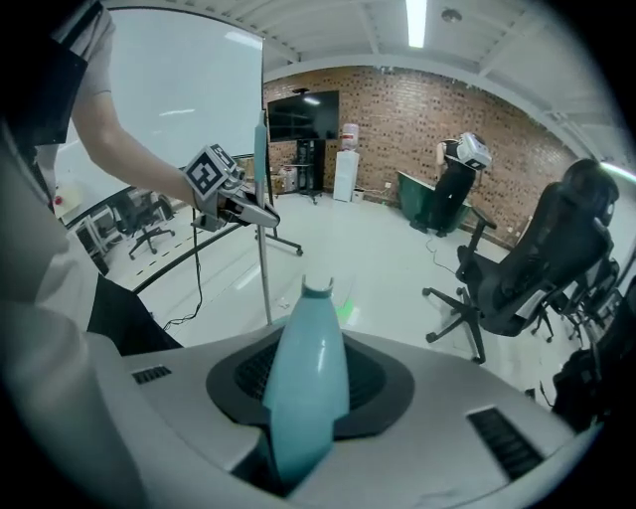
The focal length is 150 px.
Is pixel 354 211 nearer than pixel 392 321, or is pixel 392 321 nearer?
pixel 392 321

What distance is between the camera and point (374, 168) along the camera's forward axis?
92.99 inches

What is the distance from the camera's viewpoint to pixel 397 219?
2126 mm

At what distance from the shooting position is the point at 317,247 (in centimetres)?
148.0

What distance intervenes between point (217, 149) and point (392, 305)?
3.857ft

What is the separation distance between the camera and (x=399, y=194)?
2.095 m

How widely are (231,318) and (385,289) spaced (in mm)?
1105

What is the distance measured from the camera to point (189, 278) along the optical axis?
1081mm

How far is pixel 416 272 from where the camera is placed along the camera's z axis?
120.3 centimetres

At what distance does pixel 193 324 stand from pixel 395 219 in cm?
262.9

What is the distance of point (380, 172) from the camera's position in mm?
2349

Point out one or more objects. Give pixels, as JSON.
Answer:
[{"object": "teal handle", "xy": [303, 388]}]

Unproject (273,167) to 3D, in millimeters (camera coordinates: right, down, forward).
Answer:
(-933, -2069, 3298)

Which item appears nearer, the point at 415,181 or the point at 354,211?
the point at 415,181

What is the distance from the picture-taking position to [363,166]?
2.432 metres

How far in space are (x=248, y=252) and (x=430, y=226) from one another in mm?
2450

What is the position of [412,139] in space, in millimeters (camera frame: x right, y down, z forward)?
(1593, -1802, 1789)
